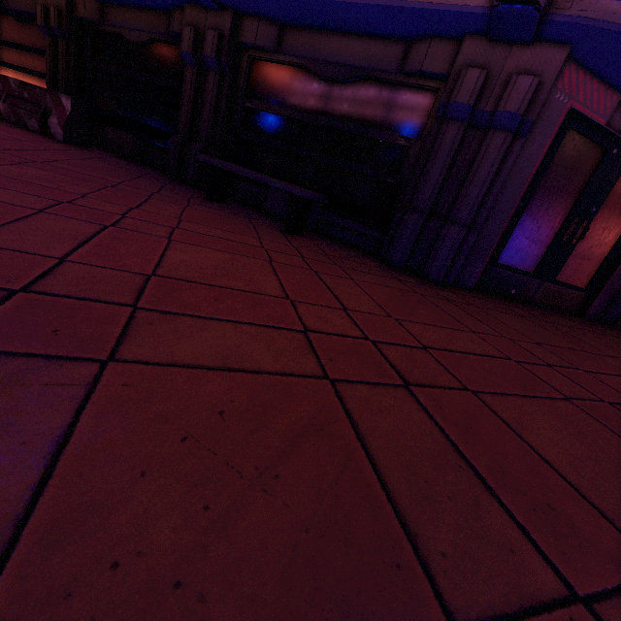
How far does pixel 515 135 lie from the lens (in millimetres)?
3928

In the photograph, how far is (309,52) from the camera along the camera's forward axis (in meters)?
5.09

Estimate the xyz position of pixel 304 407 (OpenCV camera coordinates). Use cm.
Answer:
(-2, 37, 120)

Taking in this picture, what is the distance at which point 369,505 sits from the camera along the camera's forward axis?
0.90m

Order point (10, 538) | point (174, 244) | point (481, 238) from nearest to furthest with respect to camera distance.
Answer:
point (10, 538), point (174, 244), point (481, 238)

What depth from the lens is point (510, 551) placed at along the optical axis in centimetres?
90

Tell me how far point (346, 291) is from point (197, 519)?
224cm

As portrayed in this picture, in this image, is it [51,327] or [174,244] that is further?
[174,244]

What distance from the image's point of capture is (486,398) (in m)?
1.73

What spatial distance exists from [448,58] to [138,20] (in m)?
6.66

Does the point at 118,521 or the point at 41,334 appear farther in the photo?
the point at 41,334

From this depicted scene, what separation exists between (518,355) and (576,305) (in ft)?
14.9

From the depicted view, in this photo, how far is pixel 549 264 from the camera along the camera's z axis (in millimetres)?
5141

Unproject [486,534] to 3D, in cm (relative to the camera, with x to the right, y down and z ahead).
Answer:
(53, 67, 93)

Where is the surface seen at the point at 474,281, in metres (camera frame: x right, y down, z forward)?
(2.54, -0.44, 4.79)

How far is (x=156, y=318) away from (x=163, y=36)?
790cm

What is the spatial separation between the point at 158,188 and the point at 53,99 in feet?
13.4

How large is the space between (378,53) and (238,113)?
276 centimetres

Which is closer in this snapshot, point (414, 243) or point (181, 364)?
point (181, 364)

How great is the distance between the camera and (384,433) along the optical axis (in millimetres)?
1205

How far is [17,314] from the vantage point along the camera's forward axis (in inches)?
46.9

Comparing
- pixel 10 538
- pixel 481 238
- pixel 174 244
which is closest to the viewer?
pixel 10 538

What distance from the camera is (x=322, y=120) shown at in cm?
529
